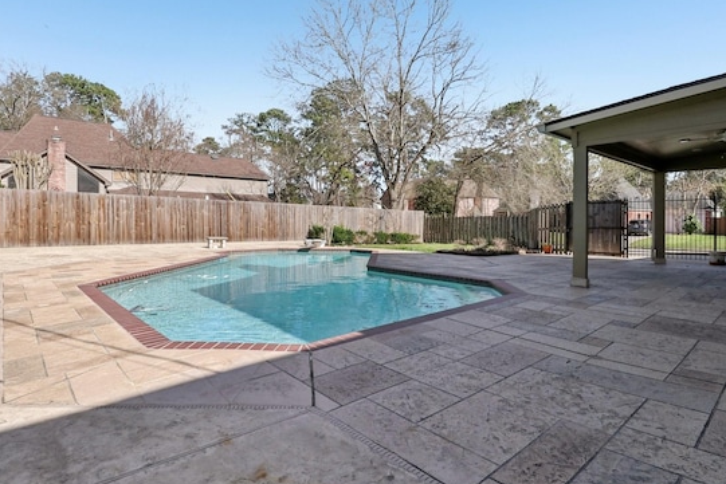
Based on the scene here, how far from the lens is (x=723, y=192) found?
30.6 m

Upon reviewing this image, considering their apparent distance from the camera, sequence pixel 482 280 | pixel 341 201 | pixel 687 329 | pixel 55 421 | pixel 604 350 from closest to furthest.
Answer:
pixel 55 421
pixel 604 350
pixel 687 329
pixel 482 280
pixel 341 201

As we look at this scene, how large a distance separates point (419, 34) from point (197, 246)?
14.6 meters

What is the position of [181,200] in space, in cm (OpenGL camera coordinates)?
(-700, 163, -1555)

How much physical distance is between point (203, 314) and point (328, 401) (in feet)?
13.5

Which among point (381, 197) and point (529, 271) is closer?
point (529, 271)

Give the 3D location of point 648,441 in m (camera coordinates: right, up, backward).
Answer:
(1.47, -1.02, -2.11)

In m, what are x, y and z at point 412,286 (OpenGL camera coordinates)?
(1.05, -0.92, -8.54)

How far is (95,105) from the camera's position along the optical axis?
3054 cm

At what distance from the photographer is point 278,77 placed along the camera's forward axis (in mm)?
19963

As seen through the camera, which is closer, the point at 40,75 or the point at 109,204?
the point at 109,204

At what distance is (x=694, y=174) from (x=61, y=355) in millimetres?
39153

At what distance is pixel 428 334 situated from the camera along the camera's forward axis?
404cm

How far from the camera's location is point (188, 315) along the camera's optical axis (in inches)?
235

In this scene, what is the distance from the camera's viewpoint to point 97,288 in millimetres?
6335

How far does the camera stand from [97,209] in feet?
45.4

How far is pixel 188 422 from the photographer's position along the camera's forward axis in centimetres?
224

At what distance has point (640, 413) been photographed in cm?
242

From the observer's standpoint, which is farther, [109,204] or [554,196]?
[554,196]

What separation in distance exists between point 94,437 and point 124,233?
14394mm

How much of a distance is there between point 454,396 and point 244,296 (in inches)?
214

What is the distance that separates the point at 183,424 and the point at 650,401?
110 inches

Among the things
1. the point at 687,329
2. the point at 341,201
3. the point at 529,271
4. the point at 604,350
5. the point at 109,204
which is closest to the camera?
the point at 604,350
